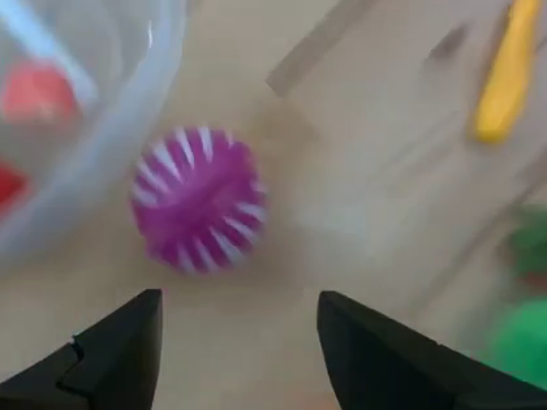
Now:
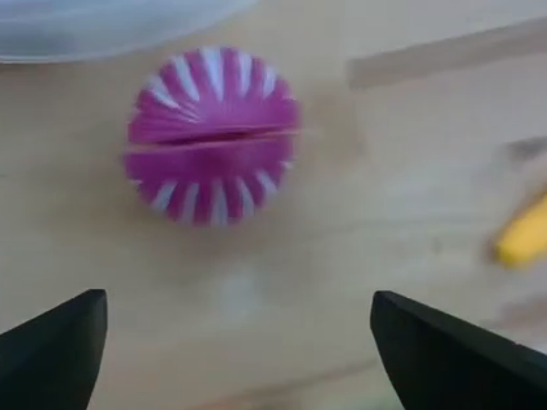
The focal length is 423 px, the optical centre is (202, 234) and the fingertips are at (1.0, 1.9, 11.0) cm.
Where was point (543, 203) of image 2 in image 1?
[494, 71]
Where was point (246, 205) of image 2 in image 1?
[247, 234]
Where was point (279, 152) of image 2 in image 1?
[248, 181]
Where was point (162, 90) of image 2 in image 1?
[143, 194]
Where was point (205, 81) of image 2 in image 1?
[165, 172]
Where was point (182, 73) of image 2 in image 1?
[149, 175]
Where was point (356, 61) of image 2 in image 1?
[270, 74]
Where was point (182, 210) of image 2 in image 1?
[202, 264]
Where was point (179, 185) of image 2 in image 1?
[188, 250]
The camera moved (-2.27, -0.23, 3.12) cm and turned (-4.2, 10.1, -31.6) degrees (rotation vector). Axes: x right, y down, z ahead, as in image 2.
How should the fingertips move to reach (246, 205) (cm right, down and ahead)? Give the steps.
In image 1: (247, 234)
Lens distortion: small
With the camera's turn undone = (247, 234) rotated by (4.2, -10.1, 31.6) degrees = (178, 208)
Shift in x = 178 - 246 = -68 px
Pixels from centre = 178 - 202 = -24 px
Depth = (focal length * move right - pixels from centre * move ahead) / shift = (423 * (-2.27) - (-24) * 3.12) / (-68) = (-960.21 - (-74.88)) / (-68) = -885.33 / (-68) = 13.0 cm
Right of the camera = (x - centre x) * depth / focal length = (246 - 202) * 13.0 / 423 = 1.4 cm
Down from the camera = (y - centre y) * depth / focal length = (205 - 234) * 13.0 / 423 = -0.9 cm
Offset = (right, down, depth) - fingertips = (1.4, -0.9, 13.0) - (1.0, 1.9, 11.0) = (0.4, -2.8, 2.0) cm
Between the fingers? no
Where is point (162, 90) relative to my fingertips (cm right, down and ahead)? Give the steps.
In image 1: (143, 194)
Lens distortion: small
With the camera's turn undone = (143, 194) rotated by (4.2, -10.1, 31.6) degrees = (107, 115)
Shift in x = 107 - 162 = -55 px
Pixels from centre = 107 - 202 = -95 px
Depth = (focal length * move right - pixels from centre * move ahead) / shift = (423 * (-2.27) - (-95) * 3.12) / (-55) = (-960.21 - (-296.4)) / (-55) = -663.81 / (-55) = 12.1 cm
Right of the camera = (x - centre x) * depth / focal length = (162 - 202) * 12.1 / 423 = -1.1 cm
Down from the camera = (y - centre y) * depth / focal length = (90 - 234) * 12.1 / 423 = -4.1 cm
Offset = (right, down, depth) - fingertips = (-1.1, -4.1, 12.1) - (1.0, 1.9, 11.0) = (-2.1, -6.0, 1.1) cm
Between the fingers? no
